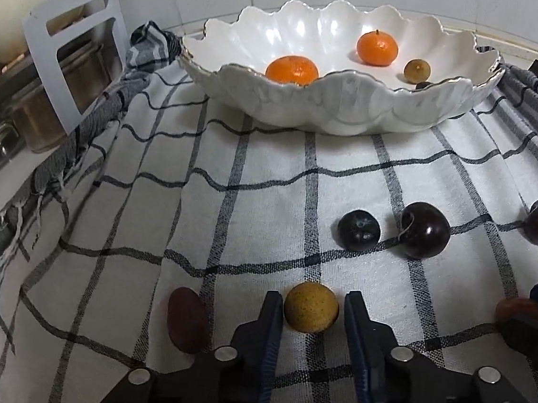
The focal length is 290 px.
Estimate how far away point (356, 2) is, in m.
0.315
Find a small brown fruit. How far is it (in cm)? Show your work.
Position in the image: (312, 308)
Edge pixels: (311, 282), (311, 332)
Size in pixels = 332 - 282 = 50 px
Physical size ≈ 2.1 cm
Distance from the camera = focal length * physical size / size in pixels = 290 * 2.1 / 50 = 12.2 cm
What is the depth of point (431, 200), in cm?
17.0
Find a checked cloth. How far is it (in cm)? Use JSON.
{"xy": [169, 190], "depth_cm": 17.9}
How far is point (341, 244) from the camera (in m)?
0.151
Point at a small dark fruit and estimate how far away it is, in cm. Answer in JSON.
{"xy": [425, 229], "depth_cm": 13.3}
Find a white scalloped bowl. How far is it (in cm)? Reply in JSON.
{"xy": [354, 98], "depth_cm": 14.1}
